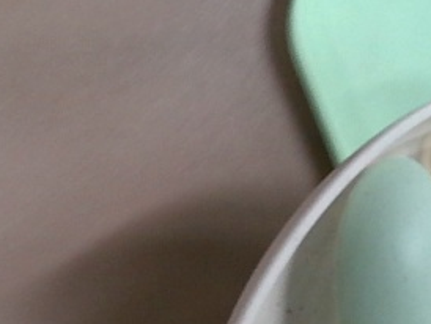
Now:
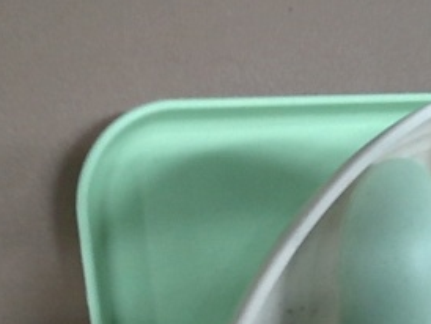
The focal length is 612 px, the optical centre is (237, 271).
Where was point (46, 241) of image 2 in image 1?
[274, 80]
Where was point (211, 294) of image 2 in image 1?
[400, 86]
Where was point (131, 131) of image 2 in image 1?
out of view
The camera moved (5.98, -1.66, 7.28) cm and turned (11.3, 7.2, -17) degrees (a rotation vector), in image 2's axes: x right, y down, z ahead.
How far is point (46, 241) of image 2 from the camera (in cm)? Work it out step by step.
Match in image 1: (274, 80)
Lens distortion: small
Corrected for the turn = (274, 80) rotated by (-11.3, -7.2, 17) degrees = (233, 212)
Disparity in x = 233 - 46 = 187 px
Pixels from centre = 233 - 237 = -4 px
Depth = (focal length * move right - pixels from centre * move ahead) / disparity = (612 * 5.98 - (-4) * 7.28) / 187 = (3659.76 - (-29.12)) / 187 = 3688.88 / 187 = 19.7 cm
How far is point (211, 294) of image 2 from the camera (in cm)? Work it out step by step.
Match in image 1: (400, 86)
Lens distortion: small
Corrected for the turn = (400, 86) rotated by (-11.3, -7.2, 17) degrees = (344, 254)
Disparity in x = 344 - 211 = 133 px
Pixels from centre = 344 - 237 = 107 px
Depth = (focal length * move right - pixels from centre * move ahead) / disparity = (612 * 5.98 - 107 * 7.28) / 133 = (3659.76 - 778.96) / 133 = 2880.8 / 133 = 21.7 cm
